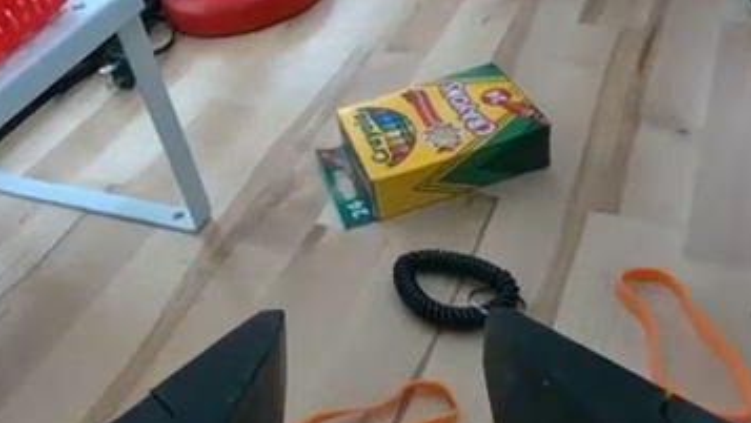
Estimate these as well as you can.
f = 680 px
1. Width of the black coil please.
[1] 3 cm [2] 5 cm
2
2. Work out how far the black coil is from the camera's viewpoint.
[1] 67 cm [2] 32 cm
2
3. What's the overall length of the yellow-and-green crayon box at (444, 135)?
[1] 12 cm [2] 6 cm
1
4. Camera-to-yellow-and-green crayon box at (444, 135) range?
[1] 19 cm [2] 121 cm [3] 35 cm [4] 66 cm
3
